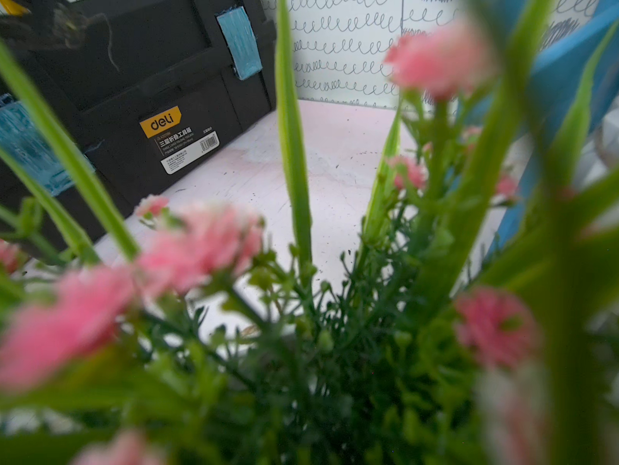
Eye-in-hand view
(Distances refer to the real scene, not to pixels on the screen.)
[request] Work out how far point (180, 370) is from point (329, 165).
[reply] about 10.6 inches
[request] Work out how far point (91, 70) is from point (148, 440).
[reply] about 12.4 inches
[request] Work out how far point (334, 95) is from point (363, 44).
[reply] about 3.7 inches
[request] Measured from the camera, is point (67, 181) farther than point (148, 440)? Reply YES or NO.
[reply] YES
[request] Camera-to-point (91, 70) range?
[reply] about 9.9 inches
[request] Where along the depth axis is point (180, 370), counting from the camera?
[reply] about 2.8 inches
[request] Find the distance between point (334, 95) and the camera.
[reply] about 17.8 inches
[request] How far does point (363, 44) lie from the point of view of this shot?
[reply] about 14.6 inches
